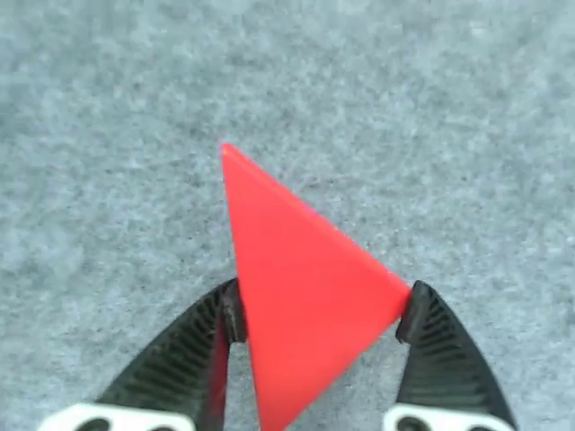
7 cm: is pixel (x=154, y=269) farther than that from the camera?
Yep.

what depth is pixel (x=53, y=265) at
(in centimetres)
Around 13.9 cm.

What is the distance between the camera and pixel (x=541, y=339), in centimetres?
Around 16.0 cm.

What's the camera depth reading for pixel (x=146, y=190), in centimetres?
Around 13.5 cm.

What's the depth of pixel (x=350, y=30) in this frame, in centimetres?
Around 12.6 cm.

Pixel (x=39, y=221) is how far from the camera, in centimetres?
Around 13.5 cm.

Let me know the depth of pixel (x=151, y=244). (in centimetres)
Around 14.0 cm.

